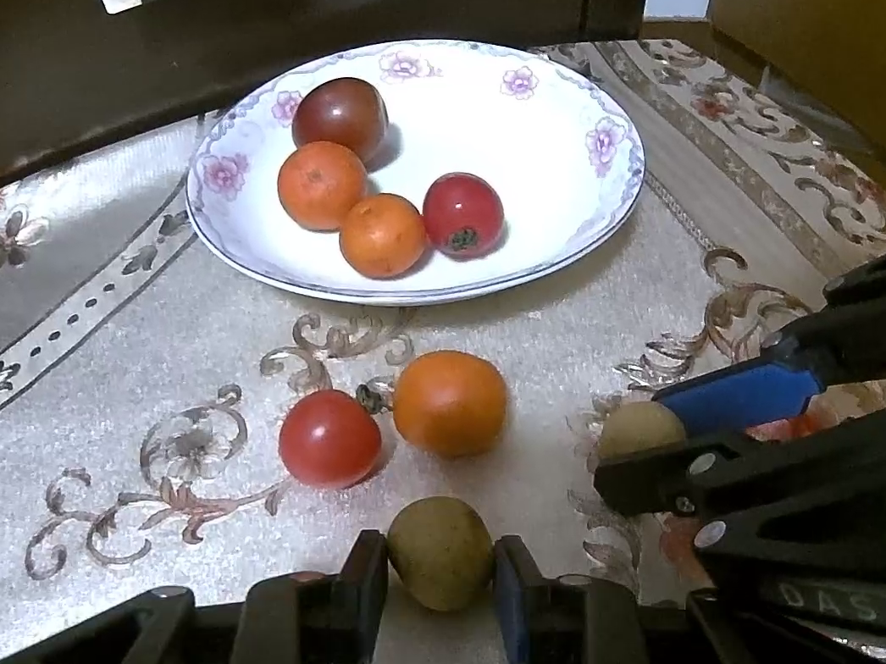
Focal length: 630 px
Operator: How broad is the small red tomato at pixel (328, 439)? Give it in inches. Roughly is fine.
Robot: ~1in.
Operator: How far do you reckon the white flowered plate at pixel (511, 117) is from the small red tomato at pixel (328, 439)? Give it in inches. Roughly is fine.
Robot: ~7in.
